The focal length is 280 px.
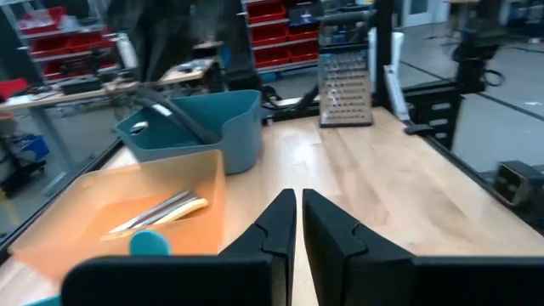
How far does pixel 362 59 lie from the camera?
0.626 m

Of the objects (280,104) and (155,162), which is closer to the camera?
(155,162)

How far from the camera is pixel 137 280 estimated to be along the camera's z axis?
0.115ft

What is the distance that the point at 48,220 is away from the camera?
39.3 cm

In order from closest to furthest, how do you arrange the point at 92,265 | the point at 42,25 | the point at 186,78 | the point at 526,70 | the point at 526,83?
the point at 92,265 < the point at 186,78 < the point at 526,83 < the point at 526,70 < the point at 42,25

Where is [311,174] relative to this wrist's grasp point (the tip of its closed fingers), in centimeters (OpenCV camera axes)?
(5.9, 1.6, 40.3)

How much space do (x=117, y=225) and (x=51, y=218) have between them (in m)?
0.091

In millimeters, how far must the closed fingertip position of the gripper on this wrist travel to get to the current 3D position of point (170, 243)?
318

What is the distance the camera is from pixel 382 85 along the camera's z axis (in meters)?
0.727

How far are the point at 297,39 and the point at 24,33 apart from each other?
167.71 inches

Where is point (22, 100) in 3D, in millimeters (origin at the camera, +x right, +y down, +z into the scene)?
(-2002, -437, 2164)

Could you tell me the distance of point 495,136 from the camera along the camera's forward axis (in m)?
2.346

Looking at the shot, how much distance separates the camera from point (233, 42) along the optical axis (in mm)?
660

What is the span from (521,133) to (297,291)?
9.598 ft

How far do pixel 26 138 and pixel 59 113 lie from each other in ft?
7.091

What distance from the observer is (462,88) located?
0.755 m

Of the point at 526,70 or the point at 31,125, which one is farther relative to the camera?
the point at 526,70

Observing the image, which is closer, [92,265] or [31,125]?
[92,265]

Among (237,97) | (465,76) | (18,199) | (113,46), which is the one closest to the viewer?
(237,97)

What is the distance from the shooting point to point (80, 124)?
4.075m

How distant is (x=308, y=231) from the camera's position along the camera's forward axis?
92mm

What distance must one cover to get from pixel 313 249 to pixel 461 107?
2.862 ft

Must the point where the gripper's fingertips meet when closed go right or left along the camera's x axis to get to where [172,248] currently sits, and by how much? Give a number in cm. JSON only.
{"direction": "left", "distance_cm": 15.0}

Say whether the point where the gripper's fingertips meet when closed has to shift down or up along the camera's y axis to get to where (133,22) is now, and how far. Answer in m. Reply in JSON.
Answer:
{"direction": "up", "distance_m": 0.187}

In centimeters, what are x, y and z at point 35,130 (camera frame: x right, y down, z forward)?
(-280.6, -29.6, 319.3)

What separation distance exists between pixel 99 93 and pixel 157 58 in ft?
7.106

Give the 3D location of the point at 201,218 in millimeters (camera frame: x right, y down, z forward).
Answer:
(-95, 82, 357)
